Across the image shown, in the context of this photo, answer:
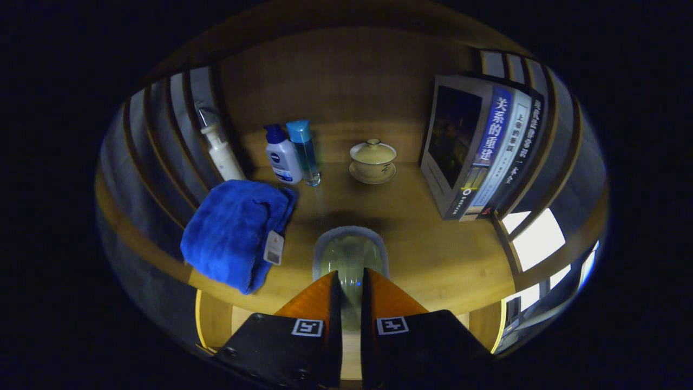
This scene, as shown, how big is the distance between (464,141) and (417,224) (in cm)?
16.1

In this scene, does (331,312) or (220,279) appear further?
(220,279)

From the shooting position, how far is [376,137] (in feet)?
1.135

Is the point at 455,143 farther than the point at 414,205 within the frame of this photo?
No

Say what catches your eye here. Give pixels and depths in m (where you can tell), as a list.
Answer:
- open drawer (214, 322)
- clear blue bottle (305, 154)
- lidded tea bowl (372, 161): 0.293 m
- blue cap (274, 134): 0.264 m
- folded blue towel (233, 233): 0.183 m
- wooden countertop (427, 249): 0.231 m

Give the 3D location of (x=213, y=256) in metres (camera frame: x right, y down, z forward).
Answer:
(-0.185, 0.084, 0.174)

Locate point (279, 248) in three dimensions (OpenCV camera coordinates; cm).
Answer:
(-10.3, 7.6, 23.3)

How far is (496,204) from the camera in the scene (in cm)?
22.3

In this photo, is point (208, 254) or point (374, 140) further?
point (374, 140)

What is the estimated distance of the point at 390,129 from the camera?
328mm

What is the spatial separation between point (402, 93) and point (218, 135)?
35.5 centimetres

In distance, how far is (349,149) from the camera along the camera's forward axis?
0.374m

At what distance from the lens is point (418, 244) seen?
0.239 meters

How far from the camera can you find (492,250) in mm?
209

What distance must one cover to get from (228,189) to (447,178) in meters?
0.360

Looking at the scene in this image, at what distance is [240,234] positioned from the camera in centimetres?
18.3

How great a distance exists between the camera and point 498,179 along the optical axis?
0.592ft

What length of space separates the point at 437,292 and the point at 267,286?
22.7 cm
